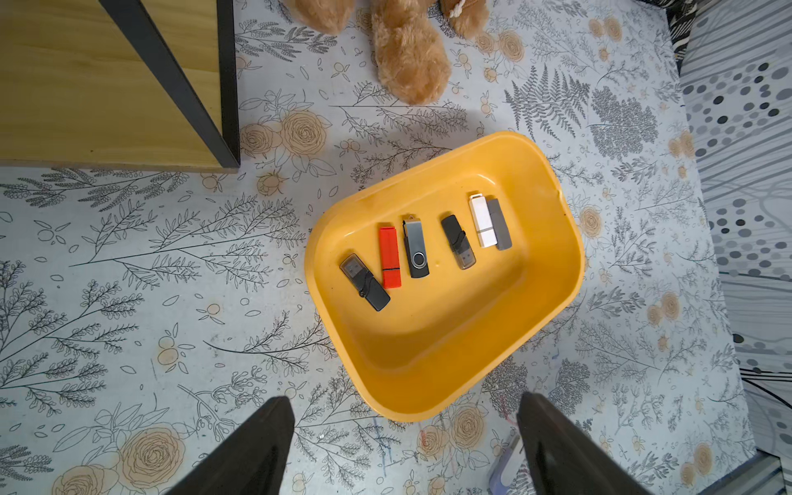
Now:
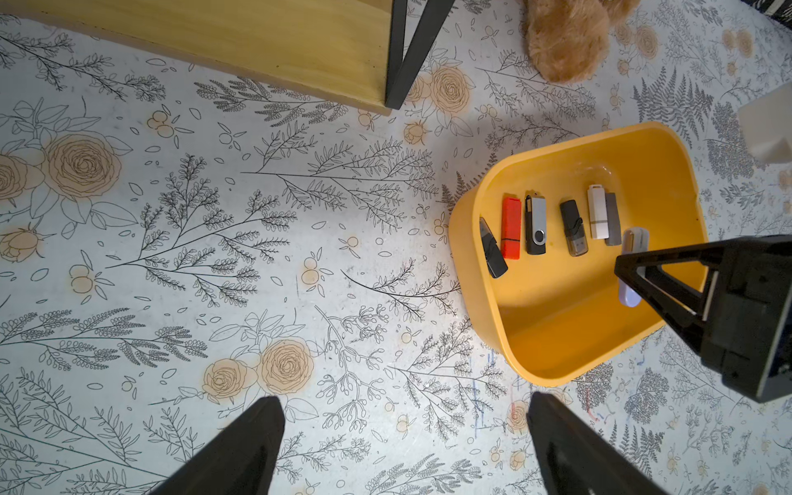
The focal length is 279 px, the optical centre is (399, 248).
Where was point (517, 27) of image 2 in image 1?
[369, 57]
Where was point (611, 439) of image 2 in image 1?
hidden
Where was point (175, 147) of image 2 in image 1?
out of view
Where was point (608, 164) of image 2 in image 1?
[486, 172]
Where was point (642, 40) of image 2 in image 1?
[507, 45]
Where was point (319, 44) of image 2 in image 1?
[139, 119]
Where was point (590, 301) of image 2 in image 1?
[488, 310]
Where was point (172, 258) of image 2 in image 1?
out of view
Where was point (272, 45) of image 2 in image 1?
[83, 131]
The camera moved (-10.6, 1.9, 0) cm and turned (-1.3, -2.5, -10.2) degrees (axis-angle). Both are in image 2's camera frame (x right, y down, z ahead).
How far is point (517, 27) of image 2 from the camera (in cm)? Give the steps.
Match in image 1: (369, 57)
Lens distortion: small, but non-square pixels can throw off triangulation
Depth: about 28.6 cm
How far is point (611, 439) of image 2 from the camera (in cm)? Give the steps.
Match in image 1: hidden, so can't triangulate
Depth: about 30.8 cm
